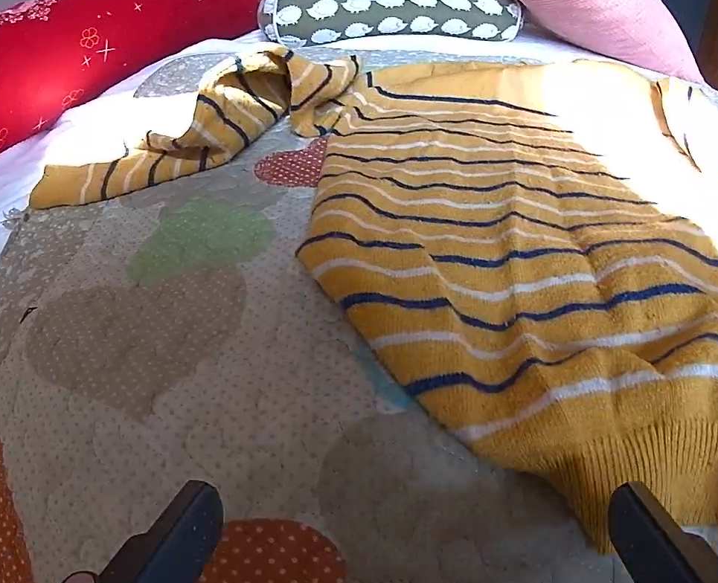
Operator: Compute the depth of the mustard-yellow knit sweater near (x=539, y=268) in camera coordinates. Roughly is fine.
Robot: Seen from the camera, the mustard-yellow knit sweater near (x=539, y=268) lies at a depth of 20 centimeters.
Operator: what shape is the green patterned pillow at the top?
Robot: it's a long cylinder, like a bolster.
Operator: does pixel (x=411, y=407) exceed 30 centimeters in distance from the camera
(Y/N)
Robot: N
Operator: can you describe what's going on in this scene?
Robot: a yellow knit top with navy and whitish stripes is laid out on a patterned quilt, with one sleeve stretched out and bunched up to the left. there are red, green and pink cushions or bedding along the back, and bright light is washing out part of the fabric on the right. two dark gripper fingers show at the bottom, not holding anything.
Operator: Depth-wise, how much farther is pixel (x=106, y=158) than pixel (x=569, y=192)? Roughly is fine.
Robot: In this image, pixel (x=106, y=158) is behind pixel (x=569, y=192) by roughly 6 centimeters.
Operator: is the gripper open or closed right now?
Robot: it's open
